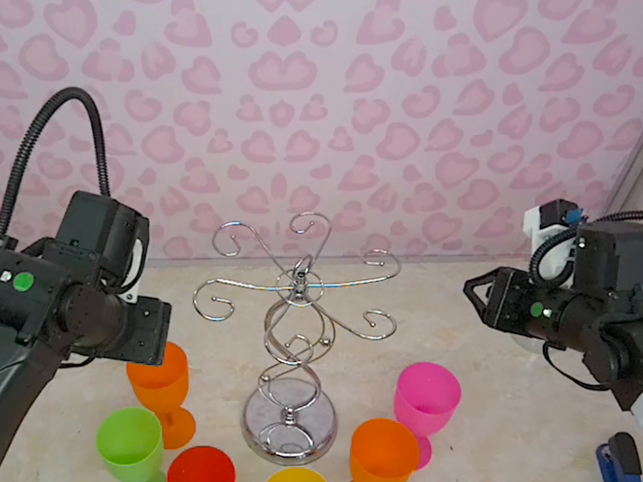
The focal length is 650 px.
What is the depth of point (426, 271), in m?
1.225
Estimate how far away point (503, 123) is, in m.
1.053
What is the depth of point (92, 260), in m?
0.527
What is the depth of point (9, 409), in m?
0.457
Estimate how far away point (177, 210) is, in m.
1.176
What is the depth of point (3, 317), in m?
0.465
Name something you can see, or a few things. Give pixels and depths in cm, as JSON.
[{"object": "magenta plastic wine glass", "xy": [426, 396], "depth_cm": 89.7}, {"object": "blue stapler", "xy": [620, 458], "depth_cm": 92.0}]
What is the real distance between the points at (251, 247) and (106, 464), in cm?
57.1
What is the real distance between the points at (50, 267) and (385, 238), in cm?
87.1
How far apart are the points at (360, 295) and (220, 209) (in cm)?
29.6
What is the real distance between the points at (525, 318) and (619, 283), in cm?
12.2
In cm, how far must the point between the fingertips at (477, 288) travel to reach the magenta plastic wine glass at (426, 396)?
18.5
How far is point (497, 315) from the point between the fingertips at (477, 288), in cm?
11.2
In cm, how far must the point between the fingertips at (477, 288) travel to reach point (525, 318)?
11.4
